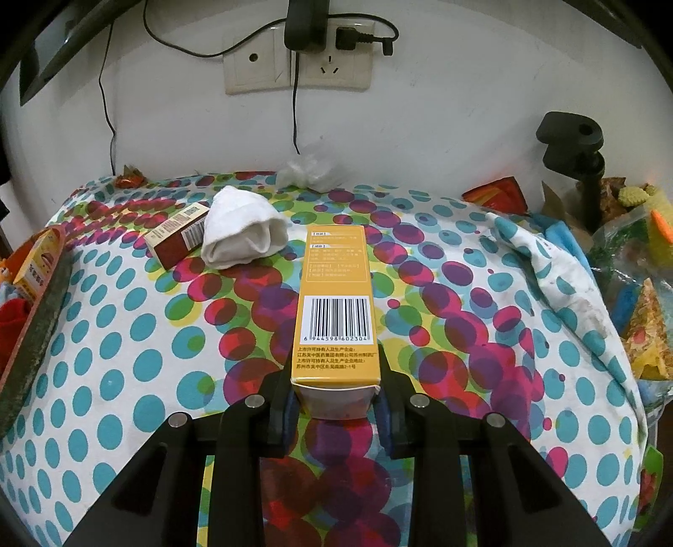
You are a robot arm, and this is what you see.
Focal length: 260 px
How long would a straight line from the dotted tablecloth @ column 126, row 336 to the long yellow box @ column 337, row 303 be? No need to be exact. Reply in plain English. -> About 161 millimetres, straight-line.
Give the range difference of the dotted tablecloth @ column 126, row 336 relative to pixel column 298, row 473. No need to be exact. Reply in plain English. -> 42 millimetres, approximately.
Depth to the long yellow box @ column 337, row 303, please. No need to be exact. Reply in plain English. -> Maybe 100 millimetres.
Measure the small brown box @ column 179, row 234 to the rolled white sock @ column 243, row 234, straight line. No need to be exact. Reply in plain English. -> Somewhere around 65 millimetres.
